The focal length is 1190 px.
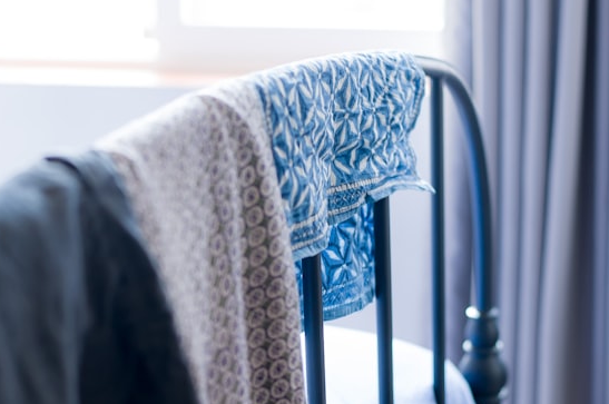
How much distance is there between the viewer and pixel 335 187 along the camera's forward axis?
1.04m

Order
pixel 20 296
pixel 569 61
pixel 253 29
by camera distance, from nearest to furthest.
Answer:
1. pixel 20 296
2. pixel 569 61
3. pixel 253 29

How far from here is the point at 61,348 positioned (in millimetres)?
597

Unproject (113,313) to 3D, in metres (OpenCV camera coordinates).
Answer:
(-0.11, 0.06, 0.67)

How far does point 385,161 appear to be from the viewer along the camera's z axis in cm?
110

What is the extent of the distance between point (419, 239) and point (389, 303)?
41.0 inches

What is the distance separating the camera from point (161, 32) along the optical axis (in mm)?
2439

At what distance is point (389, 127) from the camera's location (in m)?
1.09

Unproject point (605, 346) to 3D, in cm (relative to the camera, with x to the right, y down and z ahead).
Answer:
(51, 24, 203)

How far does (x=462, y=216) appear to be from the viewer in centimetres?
205

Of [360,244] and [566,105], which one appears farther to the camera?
[566,105]

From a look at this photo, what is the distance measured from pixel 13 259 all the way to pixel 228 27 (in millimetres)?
1828

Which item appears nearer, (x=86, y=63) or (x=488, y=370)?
(x=488, y=370)

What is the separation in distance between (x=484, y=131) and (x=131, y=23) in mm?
875

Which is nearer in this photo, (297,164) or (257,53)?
(297,164)

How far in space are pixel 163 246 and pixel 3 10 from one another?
2.01 meters

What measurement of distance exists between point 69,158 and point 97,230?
0.15 feet

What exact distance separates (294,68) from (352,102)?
0.30 ft

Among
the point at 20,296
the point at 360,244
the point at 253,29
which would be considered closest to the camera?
the point at 20,296

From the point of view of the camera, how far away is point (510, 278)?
2.03 meters

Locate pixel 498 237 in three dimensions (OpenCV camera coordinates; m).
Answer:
(0.33, 0.06, 2.04)

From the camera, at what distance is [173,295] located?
72 centimetres

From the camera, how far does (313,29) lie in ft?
7.49
